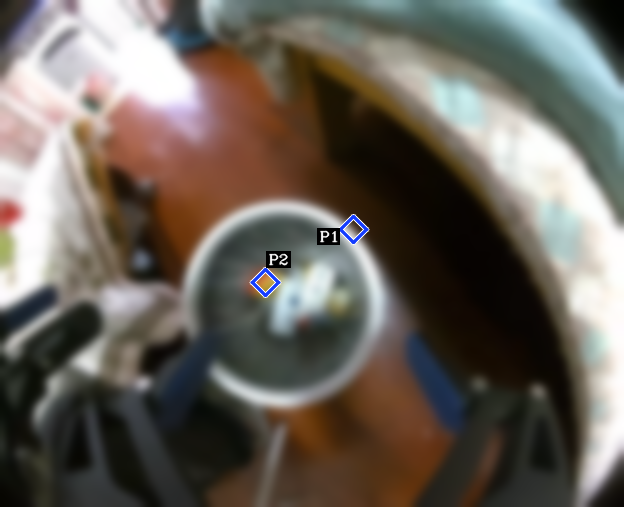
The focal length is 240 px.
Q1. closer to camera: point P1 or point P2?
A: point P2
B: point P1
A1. A

